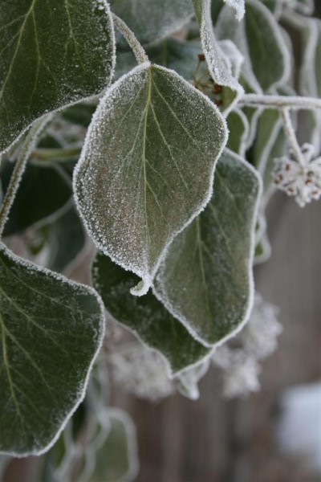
does the green leaf near x=146, y=166 exceed 0.18 m in distance from the camera
Answer yes or no. yes
which of the spot at pixel x=162, y=210 and the spot at pixel x=164, y=22 does the camera see from farther away It would be the spot at pixel x=164, y=22.
how far the leaf stem near x=292, y=136 from the green leaf near x=146, y=166
In m, please. No need to be exact. ~0.07 m
Compute the norm of the vector from the spot at pixel x=162, y=210 to the spot at pixel x=175, y=175. In m, please. No need to be exact. Just about 0.01 m.
Check whether the distance from the camera to the leaf stem near x=292, y=136 is below 0.2 m. Answer yes or no. no
What's the range from the camera to the spot at pixel x=46, y=361 (m)? No need to be exact. It's about 0.32 m away.
distance from camera to the spot at pixel x=175, y=175 (m)? No need to be exact. About 0.29 m.
